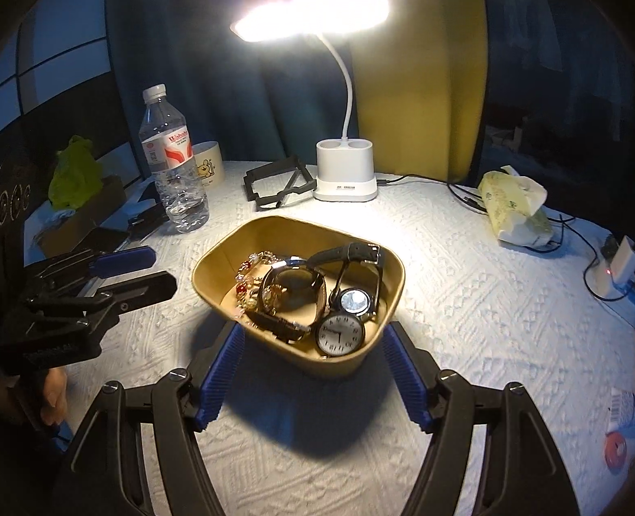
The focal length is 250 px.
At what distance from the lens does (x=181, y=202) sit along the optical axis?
311 mm

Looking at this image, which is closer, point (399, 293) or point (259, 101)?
point (399, 293)

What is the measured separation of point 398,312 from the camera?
0.22 metres

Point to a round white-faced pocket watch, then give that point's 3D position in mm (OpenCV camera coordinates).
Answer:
(340,335), at (18, 60, 187)

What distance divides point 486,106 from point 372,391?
16.77 inches

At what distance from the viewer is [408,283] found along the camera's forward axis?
0.788ft

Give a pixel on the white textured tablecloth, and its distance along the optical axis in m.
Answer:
[478, 301], 0.210 m

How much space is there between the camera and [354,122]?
0.40m

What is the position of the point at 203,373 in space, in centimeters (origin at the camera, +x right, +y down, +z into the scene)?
(-4.0, 4.1, 7.6)

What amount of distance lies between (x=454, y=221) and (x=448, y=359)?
0.21m

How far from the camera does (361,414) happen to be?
152 mm

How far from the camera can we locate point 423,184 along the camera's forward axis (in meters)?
0.40

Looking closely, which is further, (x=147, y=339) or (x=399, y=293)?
(x=147, y=339)

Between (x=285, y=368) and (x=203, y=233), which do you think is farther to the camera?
(x=203, y=233)

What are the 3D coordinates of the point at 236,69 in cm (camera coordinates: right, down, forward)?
(-16.0, -37.6, 37.3)

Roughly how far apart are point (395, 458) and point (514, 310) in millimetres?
184

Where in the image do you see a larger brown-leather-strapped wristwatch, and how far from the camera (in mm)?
[293, 296], 232 mm

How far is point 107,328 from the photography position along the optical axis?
92 millimetres

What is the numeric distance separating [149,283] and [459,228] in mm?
346

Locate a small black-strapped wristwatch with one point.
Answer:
[353,299]

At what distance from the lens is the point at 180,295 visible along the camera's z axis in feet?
0.82
